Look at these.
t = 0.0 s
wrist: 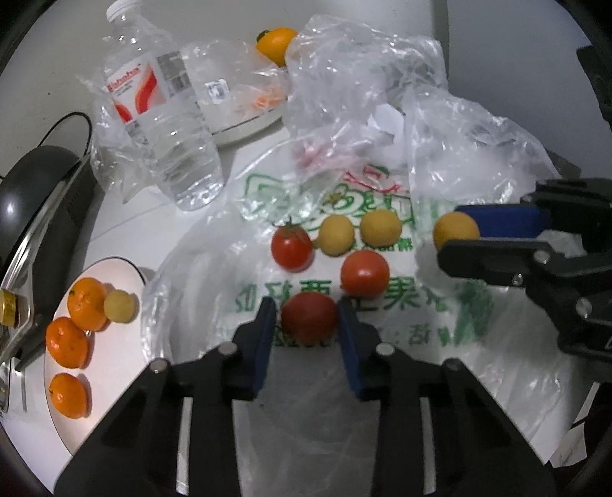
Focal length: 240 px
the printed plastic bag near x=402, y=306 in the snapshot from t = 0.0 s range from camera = 125 mm.
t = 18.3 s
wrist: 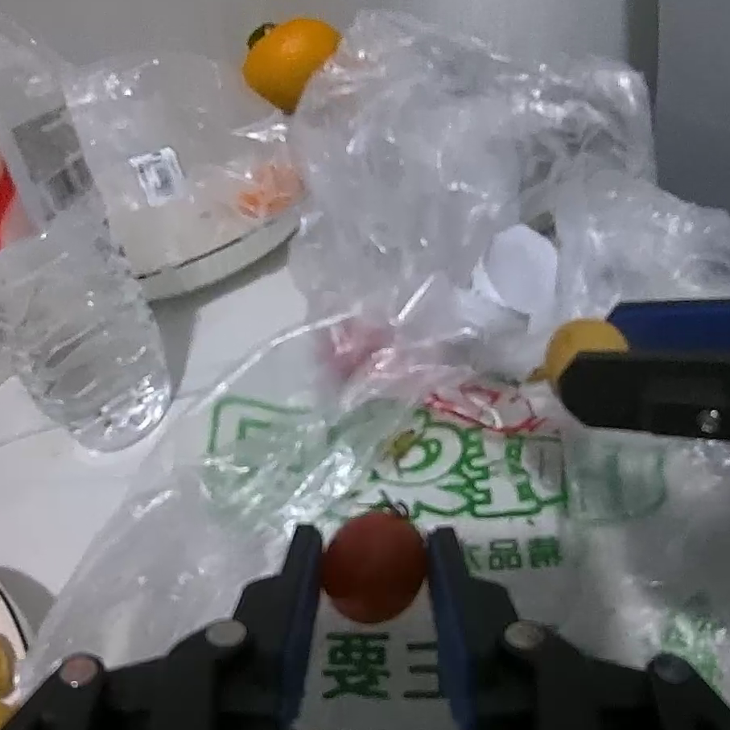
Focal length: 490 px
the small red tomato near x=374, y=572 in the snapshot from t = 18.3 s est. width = 27 mm.
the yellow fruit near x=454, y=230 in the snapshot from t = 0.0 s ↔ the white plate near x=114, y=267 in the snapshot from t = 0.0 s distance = 232 mm.
